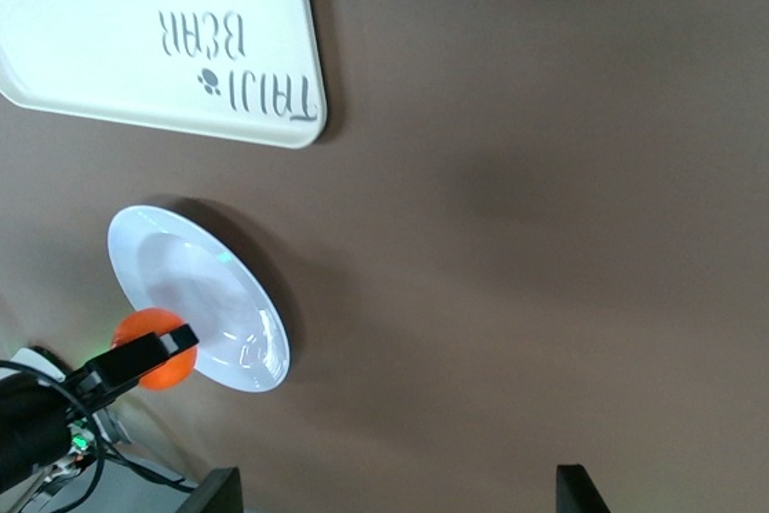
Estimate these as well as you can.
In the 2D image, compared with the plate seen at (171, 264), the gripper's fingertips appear lower.
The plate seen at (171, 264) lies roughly 17.6 in from the fingertips.
